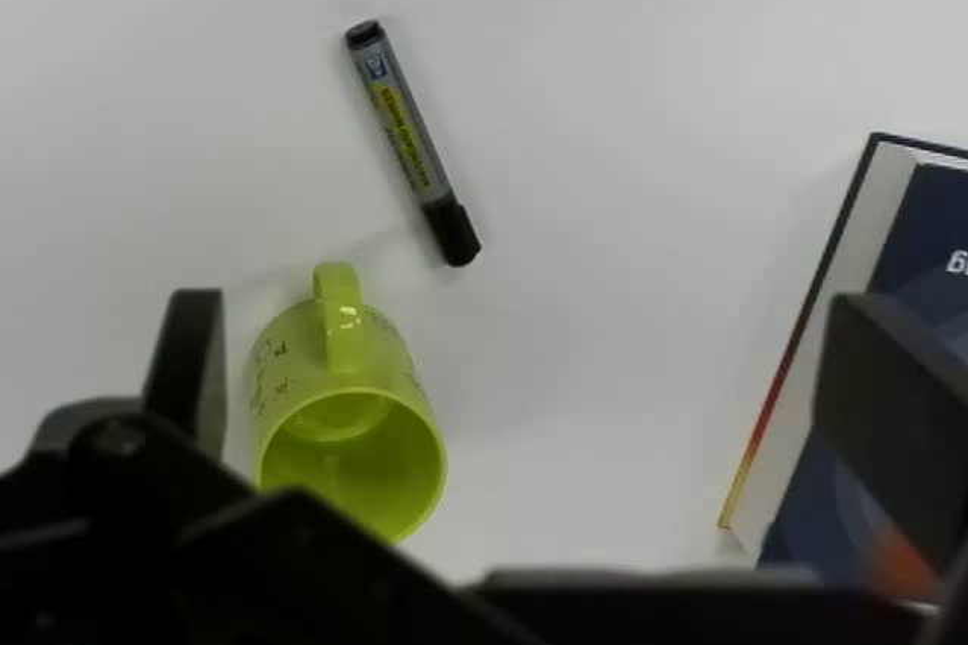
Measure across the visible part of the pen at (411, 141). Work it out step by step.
Actual span: about 12.9 cm
Opposite edges: (359, 25), (467, 264)
Span in pixels = sqrt((467 - 359)^2 + (264 - 25)^2) = 262 px
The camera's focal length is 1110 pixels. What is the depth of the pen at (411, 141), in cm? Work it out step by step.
Depth = focal length * actual span / span in pixels = 1110 * 12.9 / 262 = 54.7 cm
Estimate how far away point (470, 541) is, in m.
0.62
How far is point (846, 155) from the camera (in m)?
0.56
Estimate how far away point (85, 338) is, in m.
0.55
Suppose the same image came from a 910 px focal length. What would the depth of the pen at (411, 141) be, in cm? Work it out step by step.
Depth = focal length * actual span / span in pixels = 910 * 12.9 / 262 = 44.8 cm
